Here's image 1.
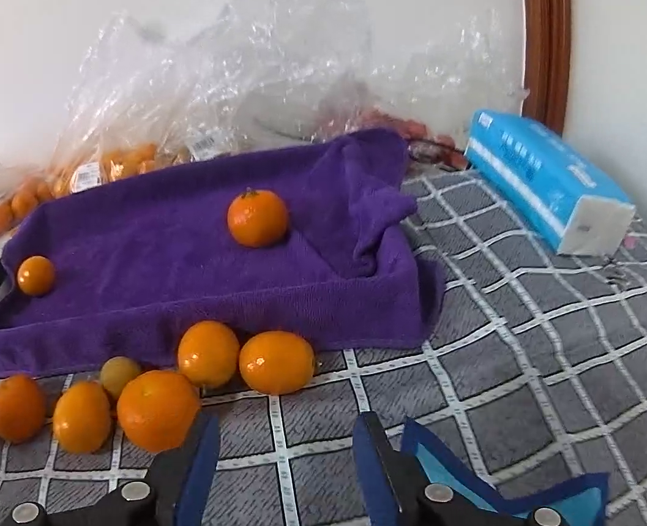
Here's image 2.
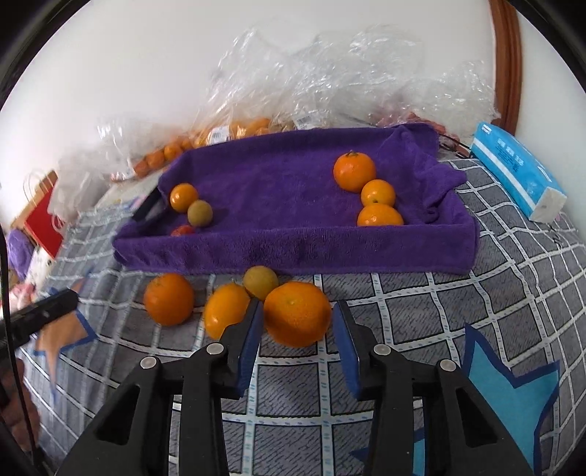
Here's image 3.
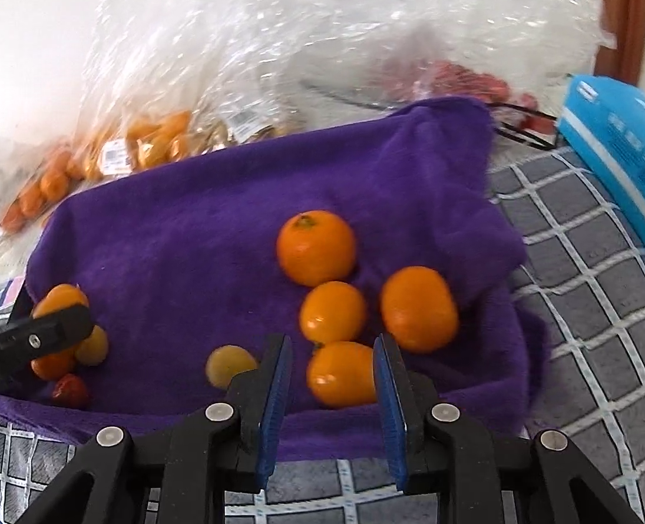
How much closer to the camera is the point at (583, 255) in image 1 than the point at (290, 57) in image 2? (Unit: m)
0.043 m
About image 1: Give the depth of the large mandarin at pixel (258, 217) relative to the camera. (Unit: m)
0.254 m
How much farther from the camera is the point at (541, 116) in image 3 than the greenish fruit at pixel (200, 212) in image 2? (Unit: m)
0.064 m
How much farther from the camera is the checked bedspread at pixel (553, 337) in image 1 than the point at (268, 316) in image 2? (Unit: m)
0.061 m
